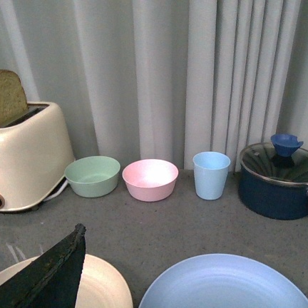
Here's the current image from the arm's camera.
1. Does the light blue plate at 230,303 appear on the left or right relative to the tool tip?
right
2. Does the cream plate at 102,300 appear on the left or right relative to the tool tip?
left
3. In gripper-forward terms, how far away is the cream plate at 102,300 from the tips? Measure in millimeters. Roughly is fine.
165mm
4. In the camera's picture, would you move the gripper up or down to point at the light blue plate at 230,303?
down
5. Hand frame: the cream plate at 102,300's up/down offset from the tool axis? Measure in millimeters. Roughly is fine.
264mm down
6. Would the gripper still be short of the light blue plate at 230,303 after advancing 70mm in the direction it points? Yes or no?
yes
